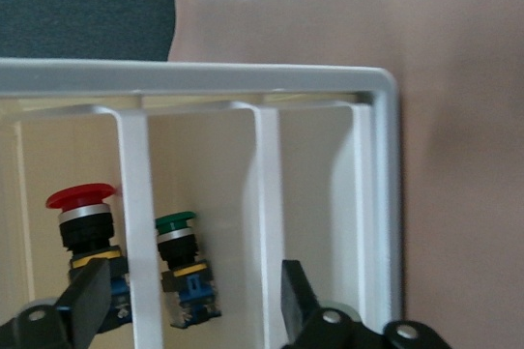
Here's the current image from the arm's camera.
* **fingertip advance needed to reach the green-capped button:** 3.4 inches.
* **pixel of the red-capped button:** column 85, row 239
